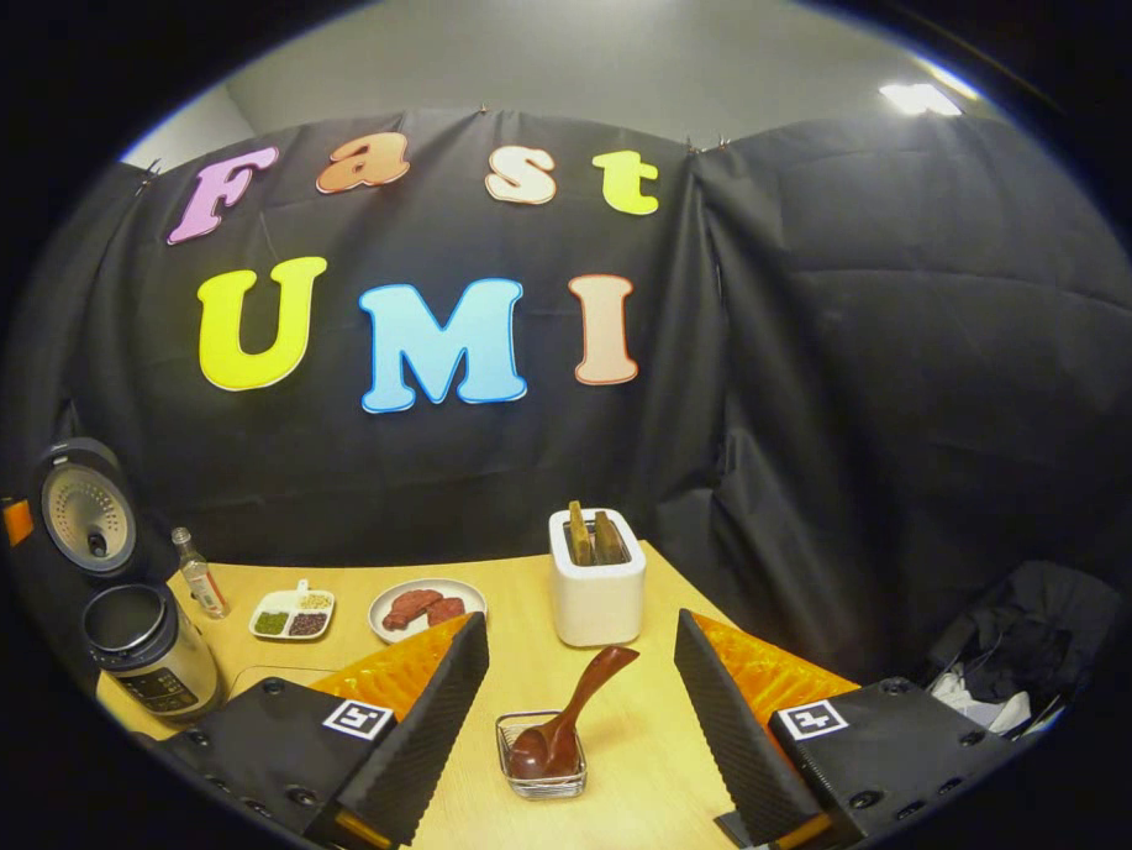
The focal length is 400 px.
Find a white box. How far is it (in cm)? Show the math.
Position in the image: (596, 593)
Opposite edges: (552, 576), (645, 571)
Apparent span = √((645 − 552)² + (576 − 571)²) = 93 px
True span ≈ 11.9 cm
Distance = focal length × true span / apparent span = 400 × 11.9 / 93 = 51.2 cm
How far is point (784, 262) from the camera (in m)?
0.81
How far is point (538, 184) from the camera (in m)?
0.81
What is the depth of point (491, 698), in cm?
40.5
